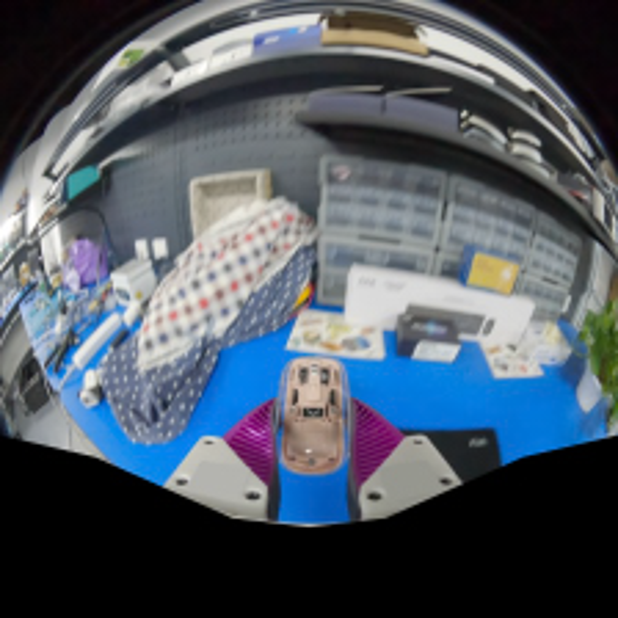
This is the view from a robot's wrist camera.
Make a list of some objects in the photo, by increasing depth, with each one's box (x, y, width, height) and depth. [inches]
black mouse pad: [400, 428, 102, 55], 10.8 in
polka dot cloth: [102, 246, 215, 198], 13.0 in
yellow box: [466, 254, 53, 41], 16.9 in
polka dot cloth: [138, 199, 177, 173], 17.7 in
small black box: [397, 312, 64, 49], 18.5 in
sticker sheet: [287, 309, 99, 52], 22.6 in

